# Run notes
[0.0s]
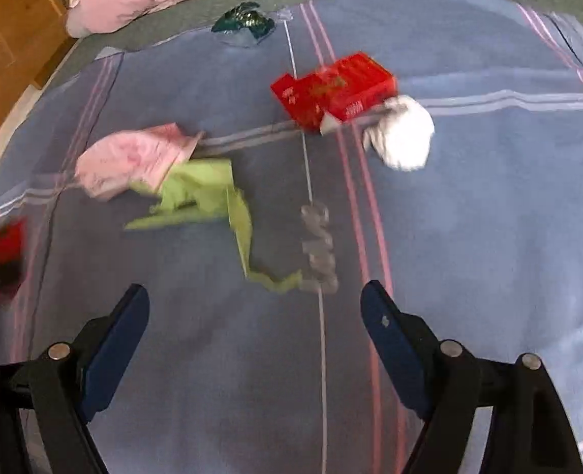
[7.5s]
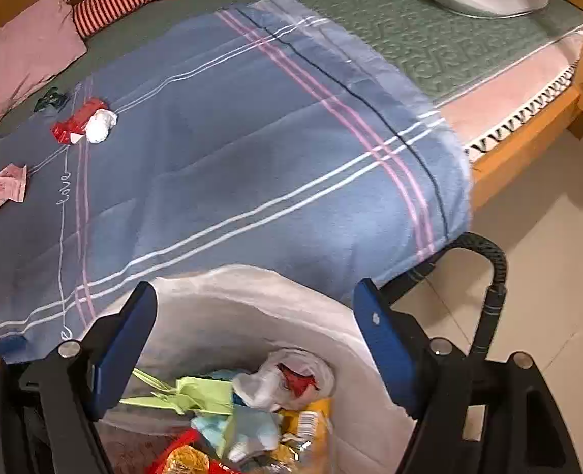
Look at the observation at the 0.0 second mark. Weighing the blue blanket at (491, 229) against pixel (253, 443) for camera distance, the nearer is pixel (253, 443).
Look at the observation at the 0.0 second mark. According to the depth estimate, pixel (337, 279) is 20.2 cm from the camera.
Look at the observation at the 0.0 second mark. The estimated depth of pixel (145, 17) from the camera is 53.5 cm.
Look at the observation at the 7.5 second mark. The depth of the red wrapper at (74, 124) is 39.7 cm.
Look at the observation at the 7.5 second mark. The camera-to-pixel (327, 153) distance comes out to 30.2 cm.
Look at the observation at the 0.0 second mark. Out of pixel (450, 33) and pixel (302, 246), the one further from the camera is pixel (450, 33).
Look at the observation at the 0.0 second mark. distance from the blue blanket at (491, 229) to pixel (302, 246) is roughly 13.7 cm
